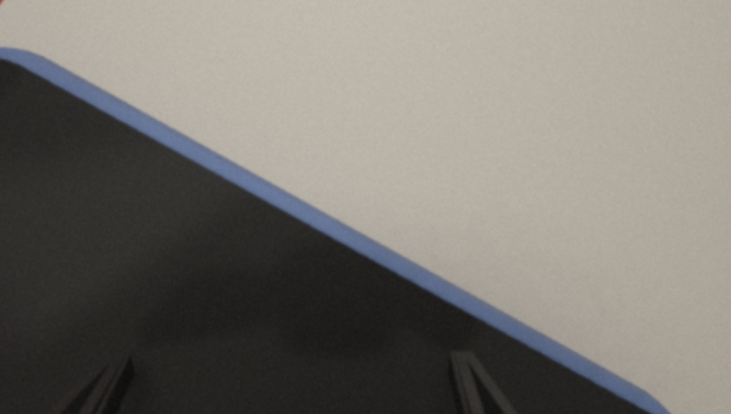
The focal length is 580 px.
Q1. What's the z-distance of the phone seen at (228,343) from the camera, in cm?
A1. about 10.6 centimetres

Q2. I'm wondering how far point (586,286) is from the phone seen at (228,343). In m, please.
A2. about 0.069 metres

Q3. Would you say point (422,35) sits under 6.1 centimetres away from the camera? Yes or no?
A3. no

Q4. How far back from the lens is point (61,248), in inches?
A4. about 4.0 inches

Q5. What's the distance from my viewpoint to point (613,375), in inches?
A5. about 4.4 inches

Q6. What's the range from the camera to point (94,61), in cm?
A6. about 10.5 centimetres

